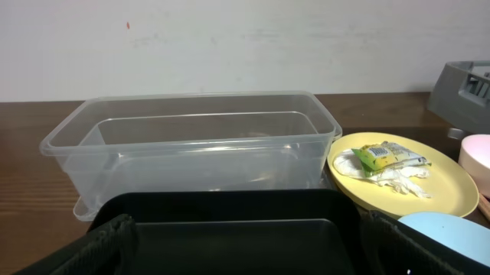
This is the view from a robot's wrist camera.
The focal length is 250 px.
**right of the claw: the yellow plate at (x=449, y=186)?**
yes

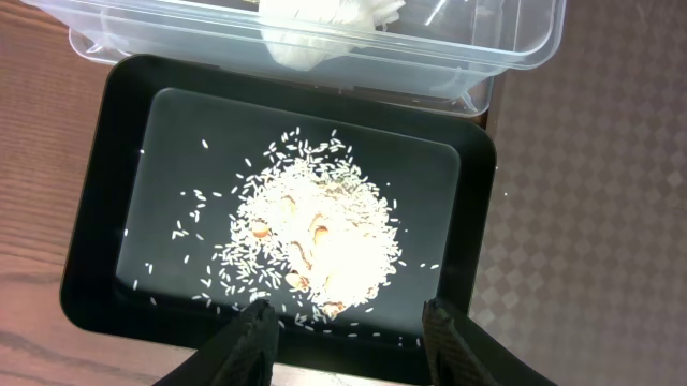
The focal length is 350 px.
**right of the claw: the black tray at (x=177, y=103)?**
no

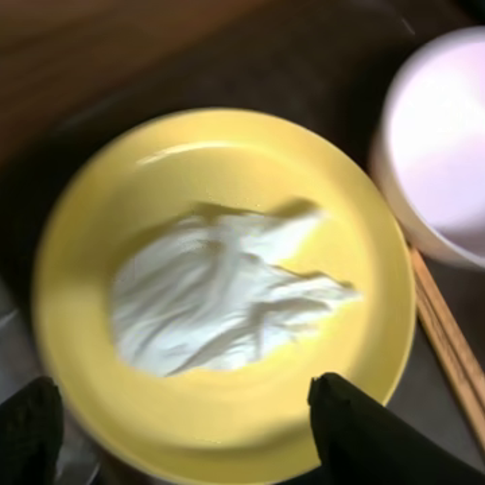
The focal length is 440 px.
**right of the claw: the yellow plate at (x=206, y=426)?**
yes

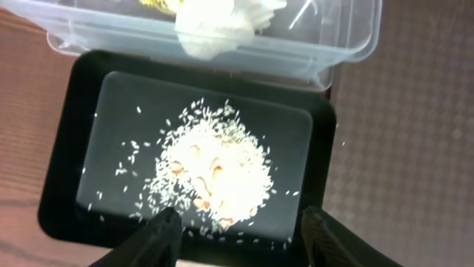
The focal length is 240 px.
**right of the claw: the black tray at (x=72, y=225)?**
no

